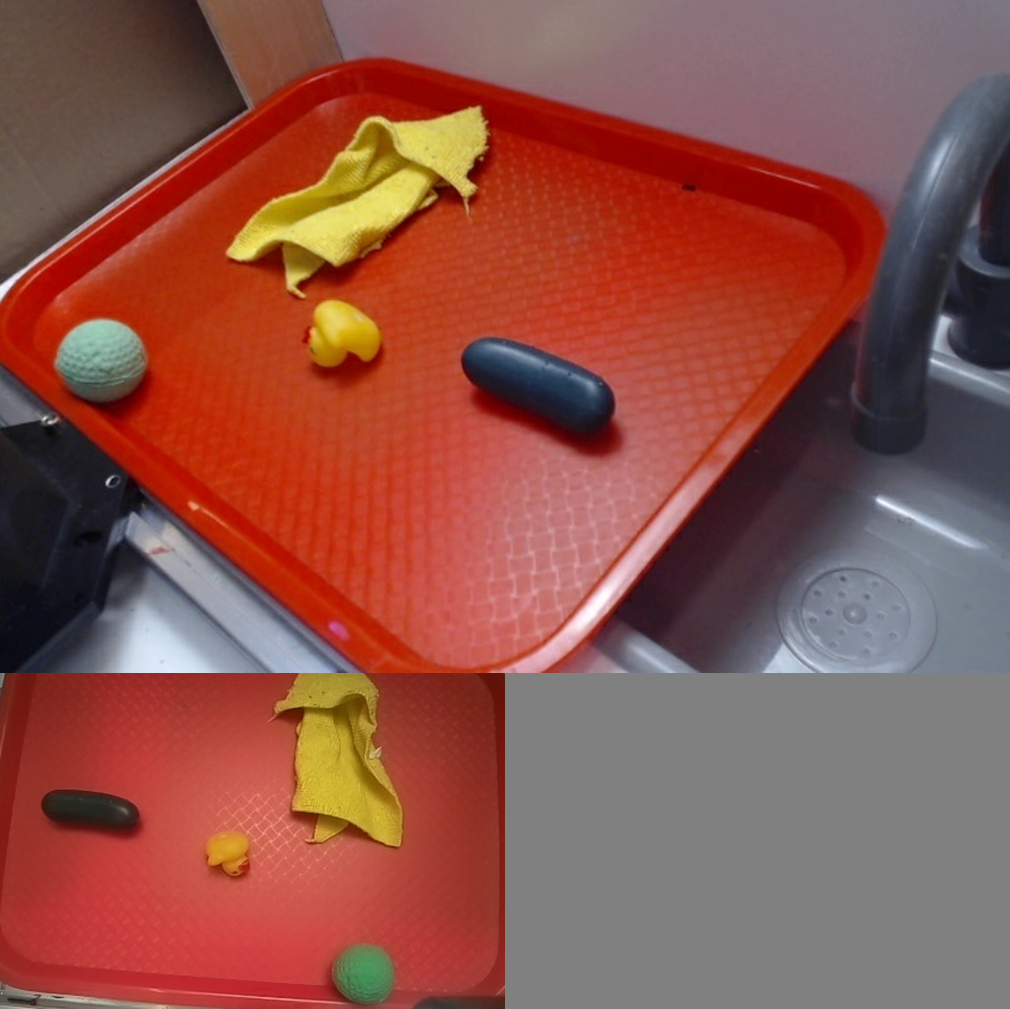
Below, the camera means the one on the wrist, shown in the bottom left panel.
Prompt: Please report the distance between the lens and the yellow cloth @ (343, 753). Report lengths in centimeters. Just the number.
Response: 30

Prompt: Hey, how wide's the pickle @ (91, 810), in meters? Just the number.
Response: 0.03

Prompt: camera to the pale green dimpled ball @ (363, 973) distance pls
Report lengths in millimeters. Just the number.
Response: 264

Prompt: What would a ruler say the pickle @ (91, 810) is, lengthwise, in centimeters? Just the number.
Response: 8

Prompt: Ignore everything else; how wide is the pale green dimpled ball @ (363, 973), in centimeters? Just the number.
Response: 4

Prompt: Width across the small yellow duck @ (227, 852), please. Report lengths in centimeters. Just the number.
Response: 3

